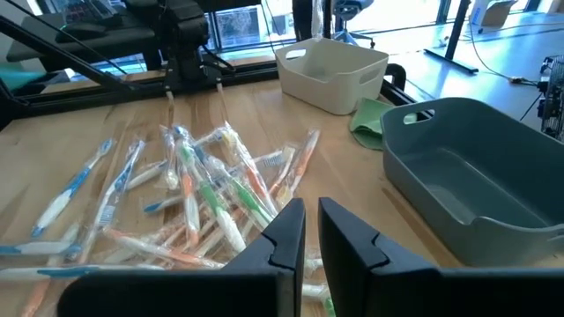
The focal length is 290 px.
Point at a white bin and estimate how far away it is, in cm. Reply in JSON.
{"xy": [322, 88], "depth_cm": 50.0}
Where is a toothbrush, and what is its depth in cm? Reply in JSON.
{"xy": [59, 202], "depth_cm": 35.7}
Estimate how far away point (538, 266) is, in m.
0.27
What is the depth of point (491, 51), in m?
3.08
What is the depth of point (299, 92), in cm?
55.9
